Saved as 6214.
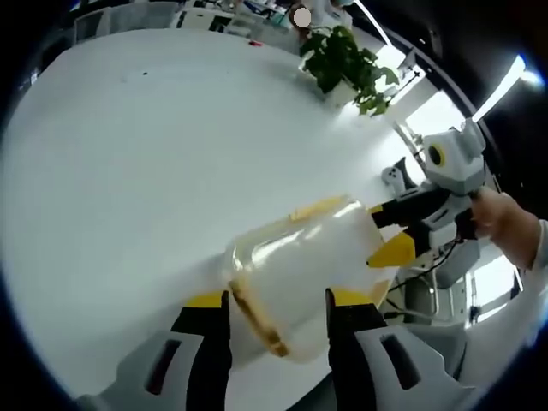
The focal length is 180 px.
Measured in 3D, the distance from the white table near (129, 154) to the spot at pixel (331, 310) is 25.0 cm.
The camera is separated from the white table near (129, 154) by 15.6 cm.
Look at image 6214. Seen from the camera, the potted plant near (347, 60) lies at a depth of 38.3 cm.
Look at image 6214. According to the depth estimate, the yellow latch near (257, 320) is 10.1 cm from the camera.
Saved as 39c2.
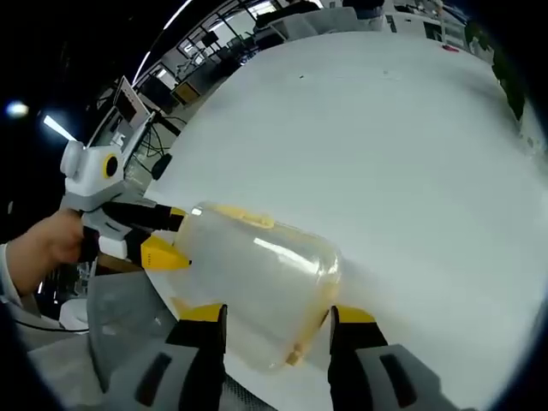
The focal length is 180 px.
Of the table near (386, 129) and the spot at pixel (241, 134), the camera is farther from the spot at pixel (241, 134).
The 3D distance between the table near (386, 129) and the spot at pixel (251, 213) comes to 23.0 cm.
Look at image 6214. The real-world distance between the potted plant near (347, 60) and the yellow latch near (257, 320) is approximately 62.2 cm.
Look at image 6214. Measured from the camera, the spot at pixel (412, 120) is 362.8 cm away.
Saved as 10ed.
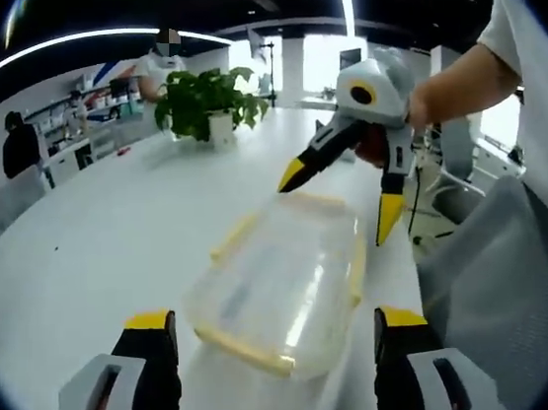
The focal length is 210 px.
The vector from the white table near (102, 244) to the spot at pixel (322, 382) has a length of 36.6 cm.
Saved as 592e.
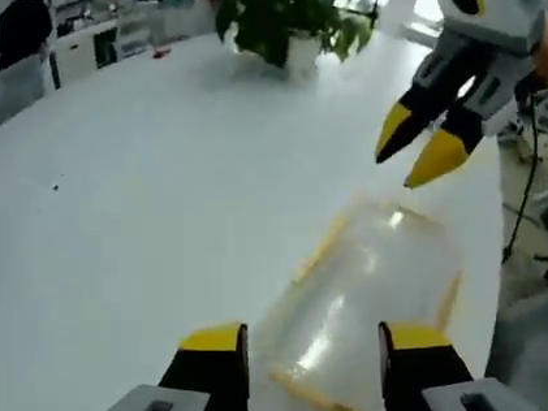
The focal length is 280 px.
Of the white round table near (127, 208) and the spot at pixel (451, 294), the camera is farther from the white round table near (127, 208).
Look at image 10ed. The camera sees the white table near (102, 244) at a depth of 26.1 cm.
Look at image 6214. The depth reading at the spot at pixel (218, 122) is 25.2 cm.
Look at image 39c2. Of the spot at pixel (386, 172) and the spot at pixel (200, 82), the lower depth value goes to the spot at pixel (386, 172).
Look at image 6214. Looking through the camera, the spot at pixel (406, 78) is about 121.3 cm away.
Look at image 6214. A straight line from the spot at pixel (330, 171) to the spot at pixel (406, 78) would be 203.8 cm long.
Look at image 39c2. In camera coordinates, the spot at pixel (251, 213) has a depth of 24.7 cm.
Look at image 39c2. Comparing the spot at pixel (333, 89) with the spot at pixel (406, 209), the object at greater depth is the spot at pixel (333, 89).
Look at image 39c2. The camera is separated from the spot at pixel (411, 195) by 15.5 cm.
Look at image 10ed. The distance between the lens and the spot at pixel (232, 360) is 14.2 cm.
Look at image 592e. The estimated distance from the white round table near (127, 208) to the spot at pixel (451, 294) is 39.4 cm.
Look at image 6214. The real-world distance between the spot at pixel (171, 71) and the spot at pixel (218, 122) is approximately 20.9 cm.
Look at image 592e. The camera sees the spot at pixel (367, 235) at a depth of 29.9 cm.
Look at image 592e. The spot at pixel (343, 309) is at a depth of 23.8 cm.
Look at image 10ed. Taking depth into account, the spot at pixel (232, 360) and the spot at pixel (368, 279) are 17.1 cm apart.
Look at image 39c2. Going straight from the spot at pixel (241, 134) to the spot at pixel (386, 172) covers 29.1 cm.
